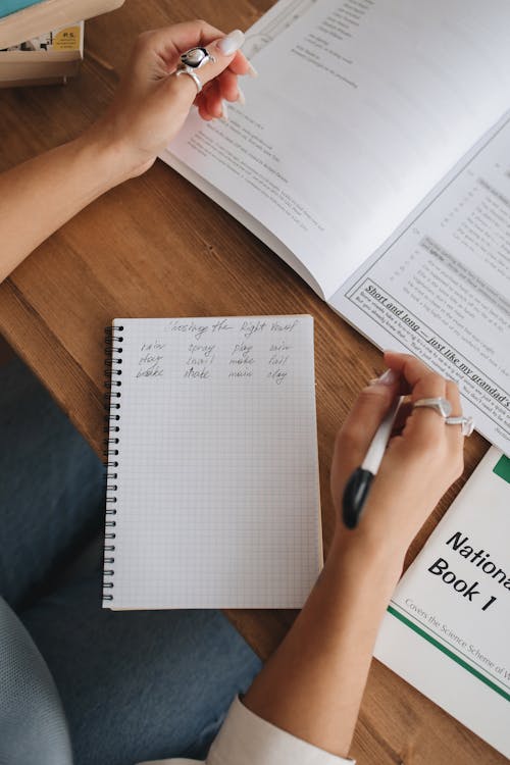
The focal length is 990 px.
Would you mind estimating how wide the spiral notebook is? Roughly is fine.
Close to 146 mm.
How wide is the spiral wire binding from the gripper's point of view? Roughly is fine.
Best guess: 9 mm.
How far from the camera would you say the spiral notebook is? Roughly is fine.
Around 696 mm.
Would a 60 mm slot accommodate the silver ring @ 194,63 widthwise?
Yes
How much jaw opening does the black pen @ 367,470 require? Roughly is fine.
Looks like 13 mm.
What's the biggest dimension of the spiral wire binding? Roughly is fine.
Maybe 194 mm.
